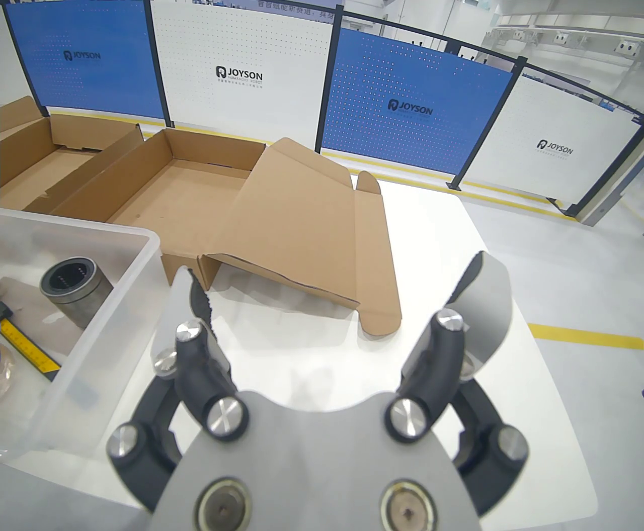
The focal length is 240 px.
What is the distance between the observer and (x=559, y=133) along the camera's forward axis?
1.910m

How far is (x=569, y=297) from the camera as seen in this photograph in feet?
4.936

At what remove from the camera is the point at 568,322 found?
1356mm

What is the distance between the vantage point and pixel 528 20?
218.4 centimetres

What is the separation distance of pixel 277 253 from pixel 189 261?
10.7 centimetres

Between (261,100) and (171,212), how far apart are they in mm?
2123

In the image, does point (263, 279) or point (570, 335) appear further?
point (570, 335)

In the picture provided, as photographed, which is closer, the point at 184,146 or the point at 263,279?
the point at 263,279

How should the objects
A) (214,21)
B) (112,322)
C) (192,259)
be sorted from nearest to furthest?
(112,322) → (192,259) → (214,21)

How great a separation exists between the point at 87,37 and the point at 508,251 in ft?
12.564

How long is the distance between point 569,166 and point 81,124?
129.63 inches

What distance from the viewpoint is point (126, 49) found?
182.5 centimetres

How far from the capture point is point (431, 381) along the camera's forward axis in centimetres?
6.7

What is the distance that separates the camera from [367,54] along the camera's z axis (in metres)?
1.767

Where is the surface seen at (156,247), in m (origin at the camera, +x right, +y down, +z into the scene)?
(-0.162, -0.009, 0.231)

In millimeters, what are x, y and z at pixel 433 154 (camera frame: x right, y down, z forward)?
(1066, -964, 2241)

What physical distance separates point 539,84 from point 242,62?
2335 mm

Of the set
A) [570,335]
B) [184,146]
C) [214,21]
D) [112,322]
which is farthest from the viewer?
[214,21]

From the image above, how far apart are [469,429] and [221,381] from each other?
0.079 meters

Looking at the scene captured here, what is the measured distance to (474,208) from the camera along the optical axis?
2.111 meters

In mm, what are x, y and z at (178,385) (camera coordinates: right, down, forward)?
(-42, 38, 69)

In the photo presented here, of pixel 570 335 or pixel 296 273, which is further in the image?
pixel 570 335

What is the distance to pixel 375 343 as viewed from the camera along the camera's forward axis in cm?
30.0
